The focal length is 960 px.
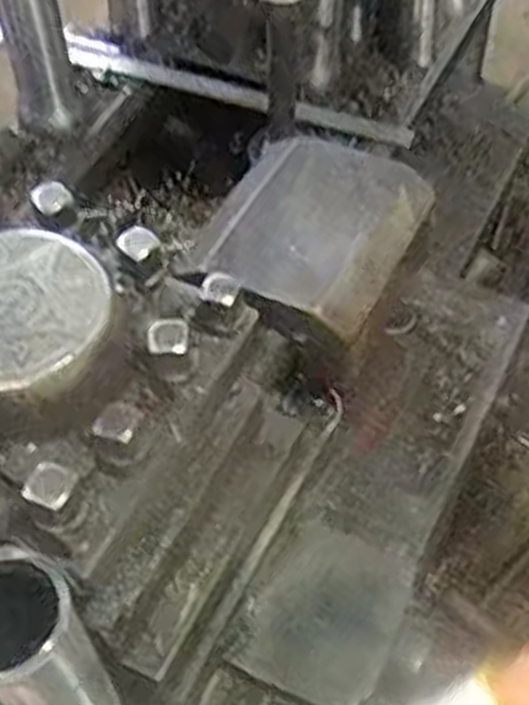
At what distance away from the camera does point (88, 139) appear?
827 millimetres

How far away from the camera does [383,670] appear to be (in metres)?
0.506

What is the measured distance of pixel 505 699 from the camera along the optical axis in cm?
39.5

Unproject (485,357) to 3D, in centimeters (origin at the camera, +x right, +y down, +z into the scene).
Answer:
(14.8, 0.4, 64.5)

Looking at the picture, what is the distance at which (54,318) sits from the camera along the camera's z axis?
39.4 cm

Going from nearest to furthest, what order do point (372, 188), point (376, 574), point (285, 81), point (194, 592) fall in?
point (194, 592) < point (376, 574) < point (372, 188) < point (285, 81)

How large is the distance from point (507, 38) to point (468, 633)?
4.880ft

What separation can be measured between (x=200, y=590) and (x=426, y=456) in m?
0.184

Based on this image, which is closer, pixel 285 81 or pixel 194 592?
pixel 194 592

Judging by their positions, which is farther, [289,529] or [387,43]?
[387,43]

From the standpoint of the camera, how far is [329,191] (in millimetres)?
595

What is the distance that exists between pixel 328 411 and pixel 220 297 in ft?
0.634

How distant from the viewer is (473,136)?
3.012ft

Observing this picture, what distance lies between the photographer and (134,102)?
0.865 m

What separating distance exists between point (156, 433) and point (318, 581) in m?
0.174

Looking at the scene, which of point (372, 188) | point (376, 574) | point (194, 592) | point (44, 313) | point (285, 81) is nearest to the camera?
point (44, 313)

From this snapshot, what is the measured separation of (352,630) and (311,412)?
0.144m

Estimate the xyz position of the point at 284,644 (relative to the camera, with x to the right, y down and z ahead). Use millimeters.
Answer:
(11, 158, 513)

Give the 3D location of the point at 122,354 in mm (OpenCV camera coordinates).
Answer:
(-59, 1, 402)

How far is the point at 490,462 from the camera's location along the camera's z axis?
1568 millimetres

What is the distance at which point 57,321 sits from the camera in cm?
39.3

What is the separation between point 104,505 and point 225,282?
113 mm

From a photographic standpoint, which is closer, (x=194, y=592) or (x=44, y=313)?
(x=44, y=313)
